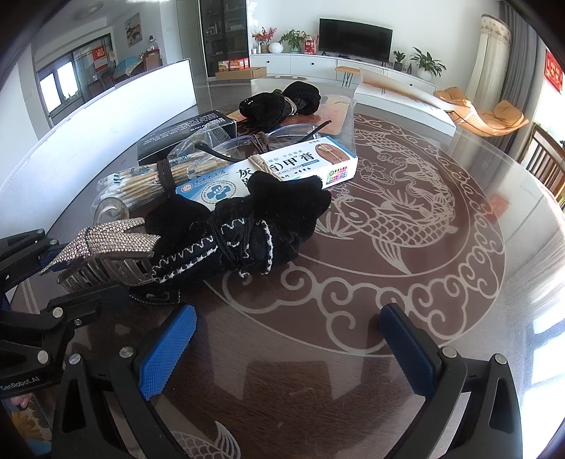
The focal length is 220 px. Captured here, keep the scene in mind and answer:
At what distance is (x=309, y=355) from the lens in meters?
0.10

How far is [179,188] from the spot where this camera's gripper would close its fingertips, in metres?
0.11

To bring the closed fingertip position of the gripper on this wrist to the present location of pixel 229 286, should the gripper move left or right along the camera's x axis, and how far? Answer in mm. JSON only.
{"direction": "left", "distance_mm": 35}

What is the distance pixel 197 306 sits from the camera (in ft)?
0.38

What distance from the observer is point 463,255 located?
0.13 m

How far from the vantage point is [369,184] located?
17.9 cm

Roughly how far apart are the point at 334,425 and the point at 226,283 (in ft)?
0.33

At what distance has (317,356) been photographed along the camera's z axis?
101mm

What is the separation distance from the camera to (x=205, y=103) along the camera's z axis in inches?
13.15

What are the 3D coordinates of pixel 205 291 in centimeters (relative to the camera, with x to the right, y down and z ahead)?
(-4.8, 3.0, 12.2)

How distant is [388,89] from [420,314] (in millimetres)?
453

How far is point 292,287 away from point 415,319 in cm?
7.8

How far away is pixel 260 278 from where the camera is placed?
5.02 inches

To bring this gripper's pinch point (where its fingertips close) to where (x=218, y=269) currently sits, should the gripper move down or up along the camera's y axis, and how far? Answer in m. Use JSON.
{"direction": "up", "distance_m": 0.024}

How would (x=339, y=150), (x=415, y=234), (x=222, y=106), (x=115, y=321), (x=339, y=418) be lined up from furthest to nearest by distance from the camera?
(x=222, y=106) → (x=339, y=150) → (x=415, y=234) → (x=115, y=321) → (x=339, y=418)

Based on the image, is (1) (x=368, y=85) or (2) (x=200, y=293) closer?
(2) (x=200, y=293)

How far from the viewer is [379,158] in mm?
207

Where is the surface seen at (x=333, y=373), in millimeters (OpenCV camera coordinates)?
(24, 67, 95)

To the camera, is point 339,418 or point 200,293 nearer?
point 339,418

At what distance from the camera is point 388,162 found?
203 millimetres

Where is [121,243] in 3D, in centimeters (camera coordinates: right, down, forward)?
(-8.3, 0.1, 8.6)

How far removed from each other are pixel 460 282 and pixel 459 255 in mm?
26

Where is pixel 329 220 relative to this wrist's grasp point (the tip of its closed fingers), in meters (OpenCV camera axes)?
(0.030, -0.052, 0.024)

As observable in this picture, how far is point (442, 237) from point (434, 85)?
9.099 ft

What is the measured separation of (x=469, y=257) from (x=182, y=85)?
464 mm

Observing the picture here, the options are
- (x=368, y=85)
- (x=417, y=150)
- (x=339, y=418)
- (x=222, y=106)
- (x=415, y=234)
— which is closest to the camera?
(x=339, y=418)

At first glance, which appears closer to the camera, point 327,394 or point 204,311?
point 327,394
